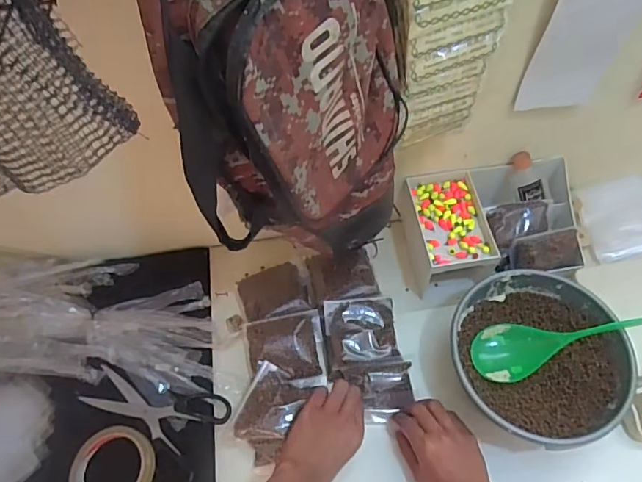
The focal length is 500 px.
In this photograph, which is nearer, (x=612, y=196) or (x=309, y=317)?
(x=309, y=317)

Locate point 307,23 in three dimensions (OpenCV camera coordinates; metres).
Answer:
(-0.008, -0.134, 0.308)

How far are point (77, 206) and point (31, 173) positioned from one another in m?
0.802

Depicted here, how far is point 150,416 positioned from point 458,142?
1.727ft

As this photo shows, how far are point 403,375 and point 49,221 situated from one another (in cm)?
68.8

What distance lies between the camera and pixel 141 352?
0.648 m

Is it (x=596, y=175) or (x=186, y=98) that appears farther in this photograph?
(x=596, y=175)

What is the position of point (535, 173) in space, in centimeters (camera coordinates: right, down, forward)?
(29.8, -9.4, 68.3)

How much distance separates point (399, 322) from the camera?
2.258ft

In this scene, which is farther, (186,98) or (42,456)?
(42,456)

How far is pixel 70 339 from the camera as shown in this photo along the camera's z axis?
64.7 cm

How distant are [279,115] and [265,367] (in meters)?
0.375

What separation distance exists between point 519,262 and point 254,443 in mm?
420

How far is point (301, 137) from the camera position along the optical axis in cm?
36.1

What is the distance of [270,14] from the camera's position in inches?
11.66

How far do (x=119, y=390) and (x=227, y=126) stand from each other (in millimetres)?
446

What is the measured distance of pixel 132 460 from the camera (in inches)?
22.79

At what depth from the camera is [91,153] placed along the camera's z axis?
8.80 inches

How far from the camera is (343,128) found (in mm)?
401

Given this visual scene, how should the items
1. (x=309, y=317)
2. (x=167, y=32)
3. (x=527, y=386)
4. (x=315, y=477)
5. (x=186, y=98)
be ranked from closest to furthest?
(x=167, y=32)
(x=186, y=98)
(x=315, y=477)
(x=527, y=386)
(x=309, y=317)

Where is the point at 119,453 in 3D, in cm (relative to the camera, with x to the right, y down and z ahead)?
(-23.5, 24.9, 58.6)

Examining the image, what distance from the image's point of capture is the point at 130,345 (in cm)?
64.8

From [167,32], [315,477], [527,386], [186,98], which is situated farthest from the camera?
[527,386]
